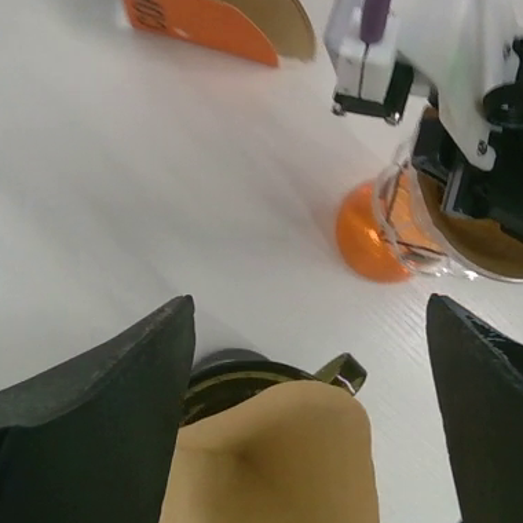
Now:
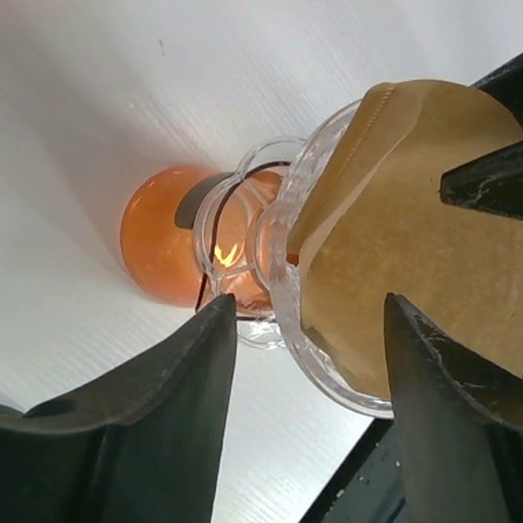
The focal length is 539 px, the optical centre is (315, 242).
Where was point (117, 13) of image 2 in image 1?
[314, 82]
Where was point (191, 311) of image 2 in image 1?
[380, 290]
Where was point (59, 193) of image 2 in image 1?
[284, 205]
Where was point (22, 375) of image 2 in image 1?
[265, 330]
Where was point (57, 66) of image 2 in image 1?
[279, 123]
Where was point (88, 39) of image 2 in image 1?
[297, 102]
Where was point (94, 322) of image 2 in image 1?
[310, 295]
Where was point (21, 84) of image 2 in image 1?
[258, 137]
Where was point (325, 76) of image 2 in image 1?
hidden
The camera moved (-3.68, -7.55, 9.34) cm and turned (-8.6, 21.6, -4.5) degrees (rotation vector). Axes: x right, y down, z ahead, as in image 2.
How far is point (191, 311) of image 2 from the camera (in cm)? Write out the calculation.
Same point in image 1: (380, 290)
Lens distortion: small
Corrected for the turn = (380, 290) rotated by (8.6, -21.6, 4.5) degrees = (172, 205)
Parallax in y = 205 - 311 = -106 px
Pixels from centre = 205 - 242 = -37 px
Depth = (focal length * move down - pixels from centre * move ahead) / parallax = (539 * (-7.55) - (-37) * 9.34) / (-106) = (-4069.45 - (-345.58)) / (-106) = -3723.87 / (-106) = 35.1 cm
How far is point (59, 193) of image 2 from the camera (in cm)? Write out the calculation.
Same point in image 1: (284, 205)
Lens distortion: small
Corrected for the turn = (284, 205) rotated by (8.6, -21.6, 4.5) degrees = (68, 102)
Parallax in y = 102 - 193 = -91 px
Pixels from centre = 102 - 242 = -140 px
Depth = (focal length * move down - pixels from centre * move ahead) / parallax = (539 * (-7.55) - (-140) * 9.34) / (-91) = (-4069.45 - (-1307.6)) / (-91) = -2761.85 / (-91) = 30.3 cm
